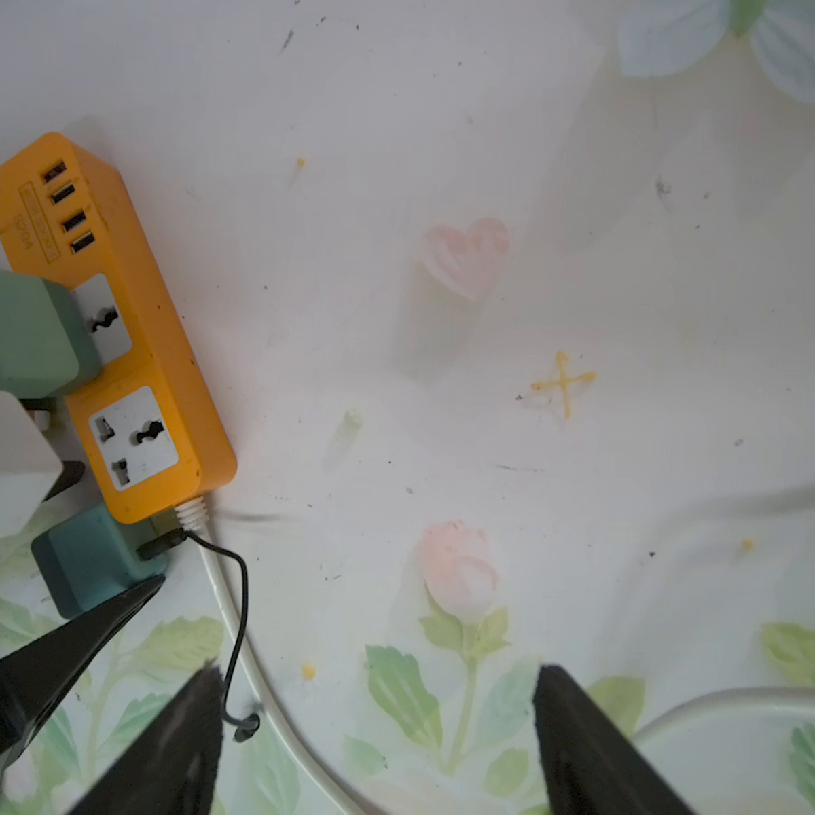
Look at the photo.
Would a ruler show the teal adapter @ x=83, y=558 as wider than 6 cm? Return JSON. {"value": false}
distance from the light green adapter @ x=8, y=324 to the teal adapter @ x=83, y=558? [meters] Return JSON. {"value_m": 0.103}
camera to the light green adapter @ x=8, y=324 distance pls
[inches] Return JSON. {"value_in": 6.4}
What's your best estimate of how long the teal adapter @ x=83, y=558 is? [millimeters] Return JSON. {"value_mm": 56}
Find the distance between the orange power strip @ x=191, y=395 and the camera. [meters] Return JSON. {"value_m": 0.210}
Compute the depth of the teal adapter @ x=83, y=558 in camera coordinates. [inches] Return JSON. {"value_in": 8.3}
